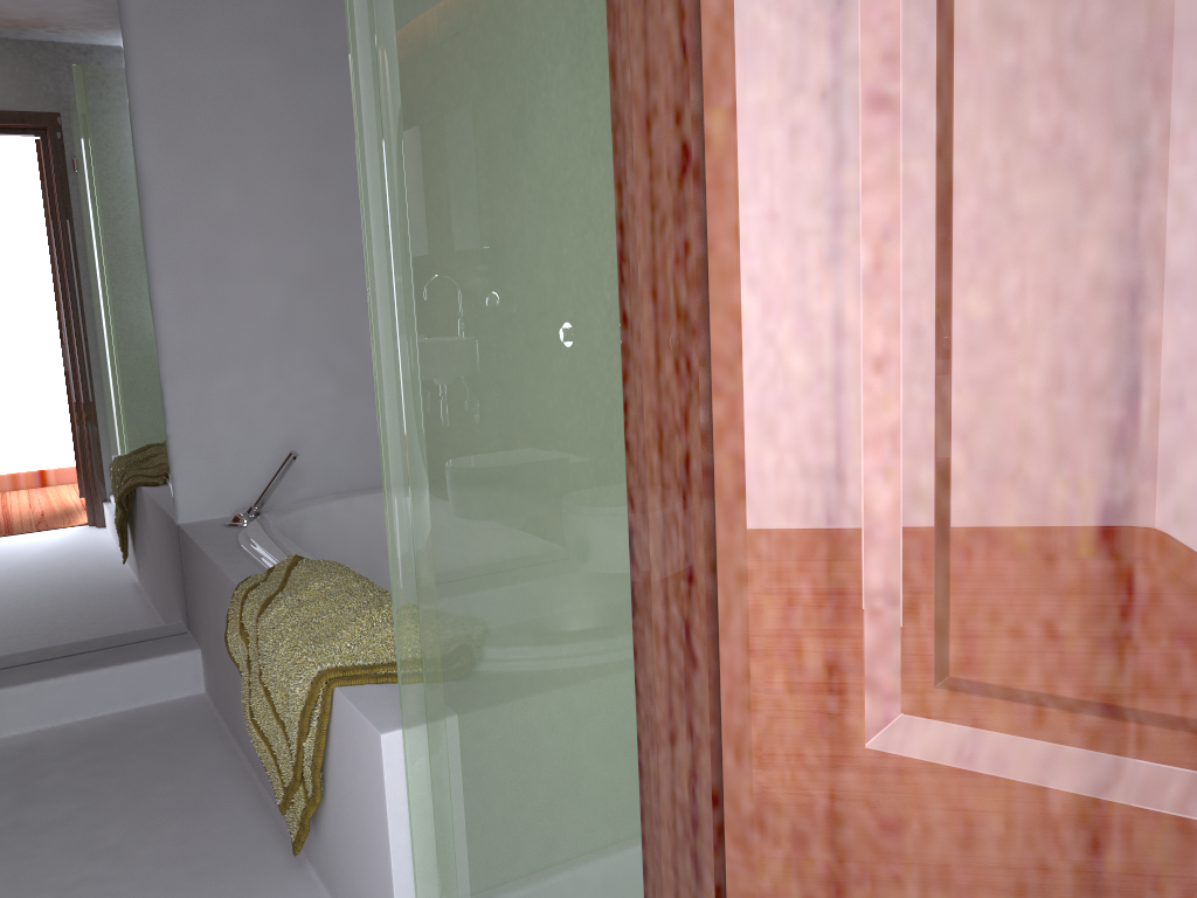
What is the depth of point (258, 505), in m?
2.899
